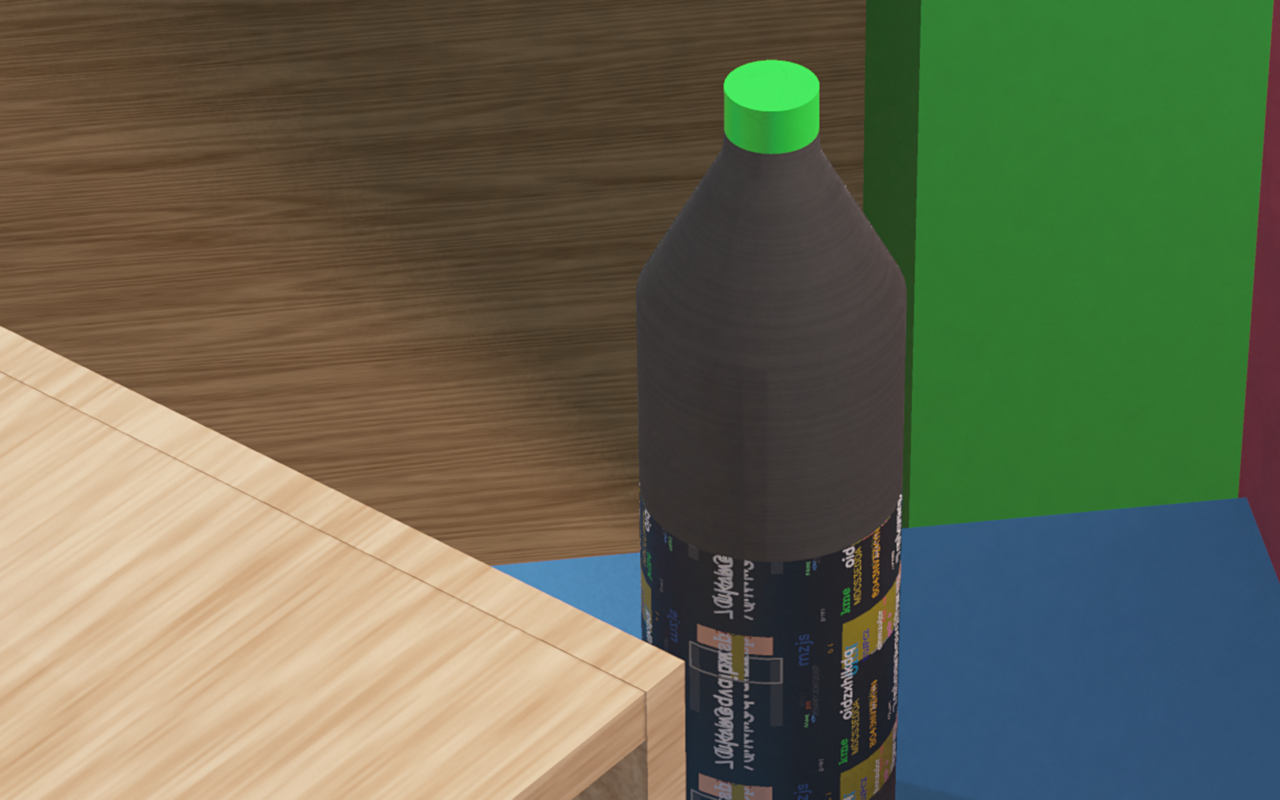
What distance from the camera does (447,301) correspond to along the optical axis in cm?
338.3

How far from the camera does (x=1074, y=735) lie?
5.867 ft

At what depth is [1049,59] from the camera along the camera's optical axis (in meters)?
2.71

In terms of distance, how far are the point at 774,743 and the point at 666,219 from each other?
1.81 meters

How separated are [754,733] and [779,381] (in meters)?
0.15

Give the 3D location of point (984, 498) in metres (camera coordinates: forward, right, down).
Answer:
(2.884, 0.200, 0.057)

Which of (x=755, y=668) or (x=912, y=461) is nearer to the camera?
(x=755, y=668)

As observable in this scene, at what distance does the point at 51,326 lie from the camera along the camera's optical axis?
3.37 meters

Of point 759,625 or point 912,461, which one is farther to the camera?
point 912,461

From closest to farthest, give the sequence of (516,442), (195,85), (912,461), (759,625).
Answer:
1. (759,625)
2. (912,461)
3. (516,442)
4. (195,85)

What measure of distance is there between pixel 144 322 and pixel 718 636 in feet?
5.79

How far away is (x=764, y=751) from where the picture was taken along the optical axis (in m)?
1.67

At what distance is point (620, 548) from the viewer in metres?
3.16

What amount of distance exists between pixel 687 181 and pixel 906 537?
1629 mm

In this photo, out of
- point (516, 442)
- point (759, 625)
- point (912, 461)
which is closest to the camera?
point (759, 625)

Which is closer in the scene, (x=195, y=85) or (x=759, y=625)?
(x=759, y=625)

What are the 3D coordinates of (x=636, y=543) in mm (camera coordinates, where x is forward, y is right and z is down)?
(3160, -2, 91)

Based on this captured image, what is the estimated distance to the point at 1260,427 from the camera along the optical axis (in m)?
1.87

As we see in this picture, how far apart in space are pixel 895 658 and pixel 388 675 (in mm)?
319

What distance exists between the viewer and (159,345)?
3345 mm

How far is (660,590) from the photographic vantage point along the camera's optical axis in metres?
1.65

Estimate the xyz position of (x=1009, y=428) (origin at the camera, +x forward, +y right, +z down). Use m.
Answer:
(2.857, 0.213, 0.016)

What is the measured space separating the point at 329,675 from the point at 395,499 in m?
1.79
